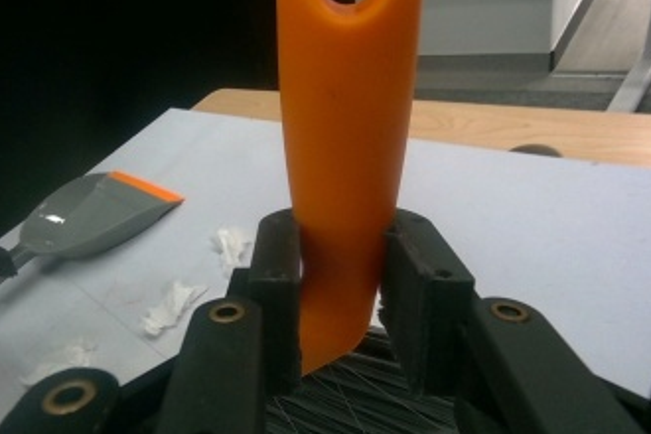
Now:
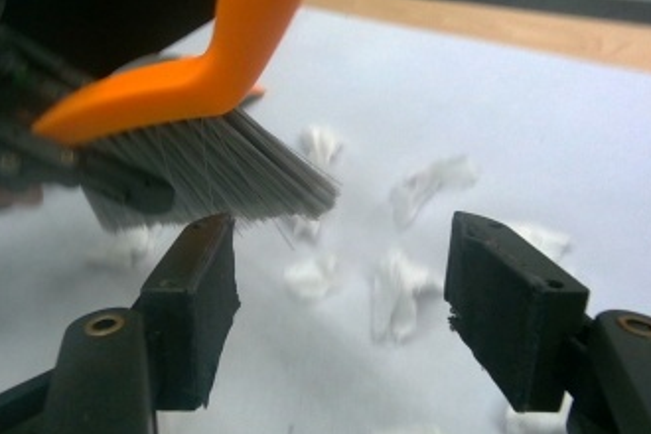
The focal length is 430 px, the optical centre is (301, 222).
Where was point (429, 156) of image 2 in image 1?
hidden
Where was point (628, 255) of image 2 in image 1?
hidden
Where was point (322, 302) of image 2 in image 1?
hidden
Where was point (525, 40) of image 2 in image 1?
hidden
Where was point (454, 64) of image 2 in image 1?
hidden
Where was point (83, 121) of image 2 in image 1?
moved
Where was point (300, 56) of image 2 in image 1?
[212, 161]
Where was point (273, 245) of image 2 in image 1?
hidden
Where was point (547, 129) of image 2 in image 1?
[410, 206]
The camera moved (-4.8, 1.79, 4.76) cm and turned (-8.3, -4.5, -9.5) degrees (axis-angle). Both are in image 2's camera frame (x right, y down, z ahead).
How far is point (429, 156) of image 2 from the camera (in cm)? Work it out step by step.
Match in image 1: hidden, so can't triangulate
Depth ≈ 30.8 cm
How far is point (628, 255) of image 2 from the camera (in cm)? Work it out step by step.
Match in image 1: hidden, so can't triangulate
Depth ≈ 22.0 cm
